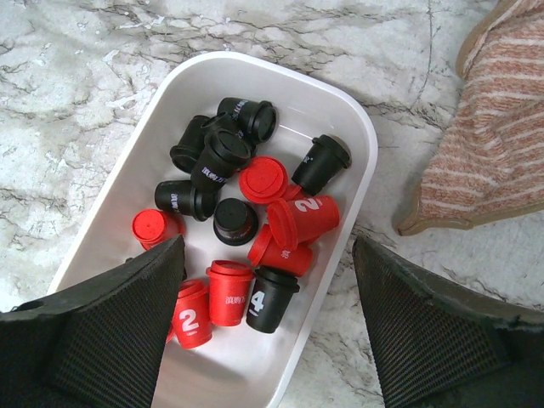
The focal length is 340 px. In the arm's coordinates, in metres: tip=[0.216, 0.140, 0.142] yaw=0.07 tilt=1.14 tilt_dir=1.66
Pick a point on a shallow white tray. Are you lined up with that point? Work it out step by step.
Shallow white tray: at (242, 369)
Where the gripper would land, going straight down: (273, 265)
Offset right in the picture: about -0.025 m
Offset up in the picture: about -0.076 m
Picture right, in the arm's axes = (cos(yaw), sin(yaw)) = (cos(0.07), sin(0.07)) = (0.998, 0.070)
Picture up, in the arm's axes = (-sin(yaw), cos(yaw)) = (-0.070, 0.998)
Move = offset right * picture right + offset up * picture up = -0.025 * (0.998, 0.070) + (-0.076) * (-0.070, 0.998) = (-0.020, -0.078) m
New position = tip + move = (0.216, 0.140) + (-0.020, -0.078) = (0.196, 0.062) m
Distance to move = sqrt((-0.020)^2 + (-0.078)^2) = 0.081 m
Lined up (within 0.02 m)? 0.081 >= 0.02, so no
